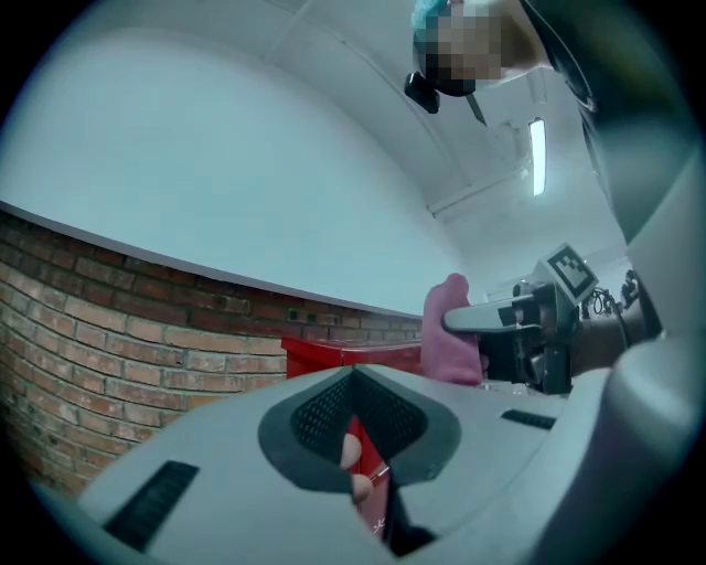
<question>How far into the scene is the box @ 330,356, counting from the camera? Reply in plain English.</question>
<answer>Measured from the camera, the box @ 330,356 is 19.5 centimeters away.</answer>
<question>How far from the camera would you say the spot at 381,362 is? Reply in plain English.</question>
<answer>The depth of the spot at 381,362 is 22.3 centimeters.</answer>
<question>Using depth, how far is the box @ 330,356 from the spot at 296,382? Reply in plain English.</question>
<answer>The segment joining the box @ 330,356 and the spot at 296,382 has a length of 11.5 centimeters.</answer>
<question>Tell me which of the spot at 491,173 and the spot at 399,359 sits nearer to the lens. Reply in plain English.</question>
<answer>Between the spot at 491,173 and the spot at 399,359, the lens is nearest to the spot at 399,359.</answer>
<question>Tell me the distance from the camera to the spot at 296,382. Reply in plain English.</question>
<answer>The camera depth at the spot at 296,382 is 8.5 centimeters.</answer>
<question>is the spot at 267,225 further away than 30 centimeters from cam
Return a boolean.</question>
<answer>true</answer>
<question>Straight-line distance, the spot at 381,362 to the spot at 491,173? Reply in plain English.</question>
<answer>As the crow flies, the spot at 381,362 to the spot at 491,173 is 257.1 centimeters.</answer>
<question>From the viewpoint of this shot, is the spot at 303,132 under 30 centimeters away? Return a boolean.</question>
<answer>false</answer>
